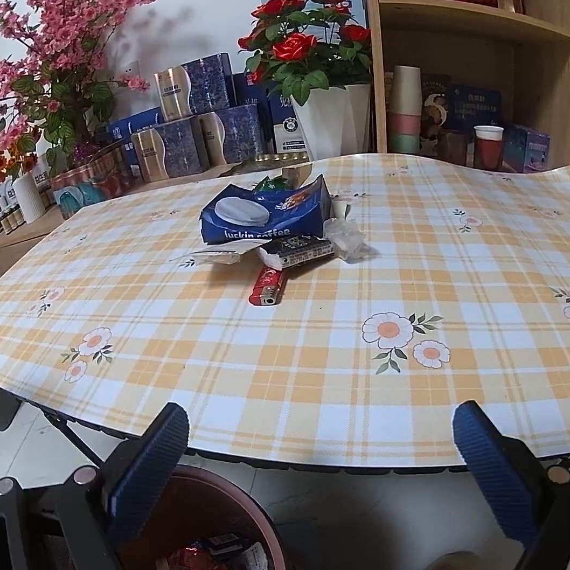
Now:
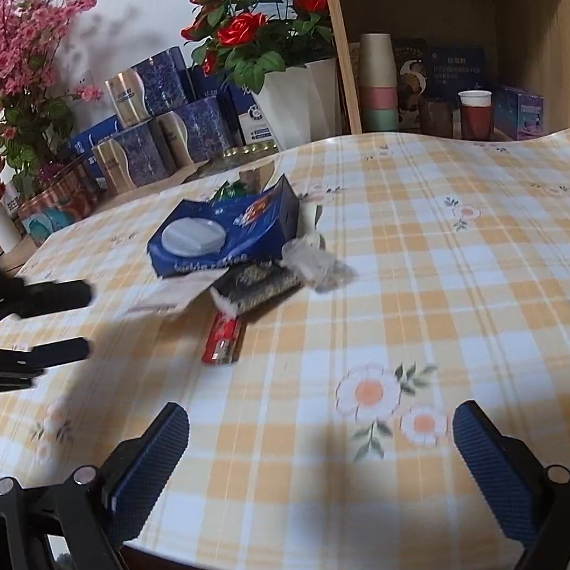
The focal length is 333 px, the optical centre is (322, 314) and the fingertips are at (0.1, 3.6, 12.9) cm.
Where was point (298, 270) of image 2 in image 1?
[334, 243]
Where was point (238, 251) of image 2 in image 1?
[283, 226]
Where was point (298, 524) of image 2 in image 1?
[328, 419]
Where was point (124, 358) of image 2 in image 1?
[170, 298]
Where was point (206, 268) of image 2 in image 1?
[252, 236]
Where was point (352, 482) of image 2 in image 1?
[374, 389]
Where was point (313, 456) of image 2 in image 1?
[343, 369]
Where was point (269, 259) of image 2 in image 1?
[308, 235]
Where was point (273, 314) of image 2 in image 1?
[310, 274]
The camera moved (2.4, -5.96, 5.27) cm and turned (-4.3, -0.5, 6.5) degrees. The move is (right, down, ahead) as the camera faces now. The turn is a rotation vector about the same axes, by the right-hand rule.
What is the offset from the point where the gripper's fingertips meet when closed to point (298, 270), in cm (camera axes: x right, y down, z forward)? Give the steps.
Match in image 1: (334, 243)
Lens distortion: small
With the camera's turn undone = (334, 243) rotated by (4.3, 0.5, -6.5) degrees = (327, 215)
Disparity in y = 215 - 270 = -55 px
Pixels from centre = 215 - 314 = -99 px
Depth = (focal length * move down - pixels from centre * move ahead) / disparity = (333 * (-5.96) - (-99) * 5.27) / (-55) = (-1984.68 - (-521.73)) / (-55) = -1462.95 / (-55) = 26.6 cm
Right of the camera = (x - centre x) * depth / focal length = (298 - 322) * 26.6 / 333 = -1.9 cm
Down from the camera = (y - centre y) * depth / focal length = (270 - 314) * 26.6 / 333 = -3.5 cm
Offset = (right, down, depth) - fingertips = (-1.9, -3.5, 26.6) - (0.1, 3.6, 12.9) = (-2.0, -7.1, 13.7) cm
Between the fingers? no
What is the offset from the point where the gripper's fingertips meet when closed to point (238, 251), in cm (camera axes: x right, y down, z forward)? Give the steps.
Match in image 1: (283, 226)
Lens distortion: small
With the camera's turn undone = (283, 226) rotated by (4.3, 0.5, -6.5) degrees = (274, 204)
Disparity in y = 204 - 251 = -47 px
Pixels from centre = 204 - 314 = -110 px
Depth = (focal length * move down - pixels from centre * move ahead) / disparity = (333 * (-5.96) - (-110) * 5.27) / (-47) = (-1984.68 - (-579.7)) / (-47) = -1404.98 / (-47) = 29.9 cm
Right of the camera ~ -7.7 cm
Down from the camera ~ -5.8 cm
Offset = (right, down, depth) - fingertips = (-7.7, -5.8, 29.9) - (0.1, 3.6, 12.9) = (-7.8, -9.4, 17.0) cm
Between the fingers? no
